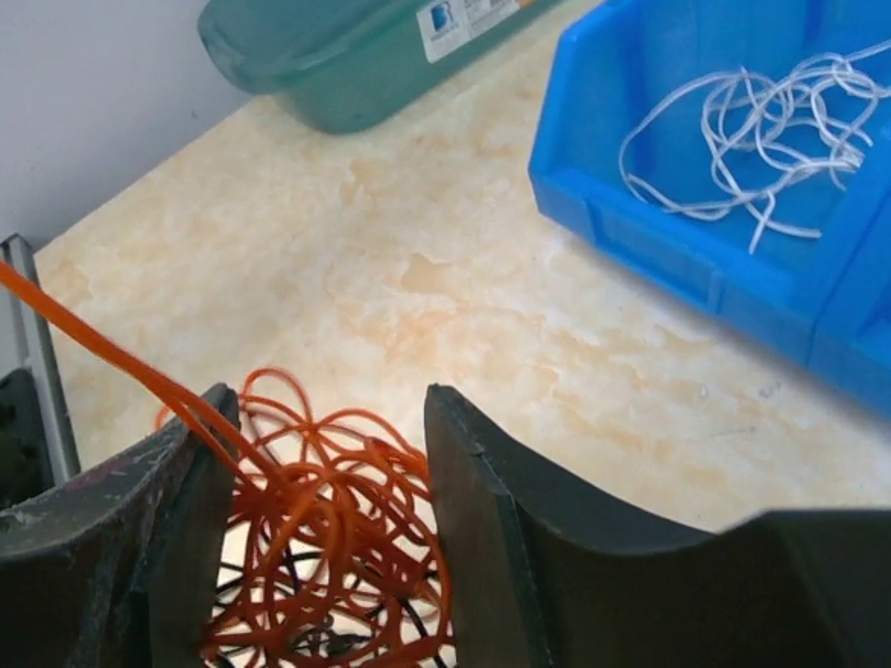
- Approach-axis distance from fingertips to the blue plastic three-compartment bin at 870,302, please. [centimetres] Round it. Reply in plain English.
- Projected onto the approach axis, the distance from the fingertips to the blue plastic three-compartment bin at 870,302 comes to 6 cm.
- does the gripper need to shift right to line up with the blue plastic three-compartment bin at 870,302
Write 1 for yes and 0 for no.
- 1
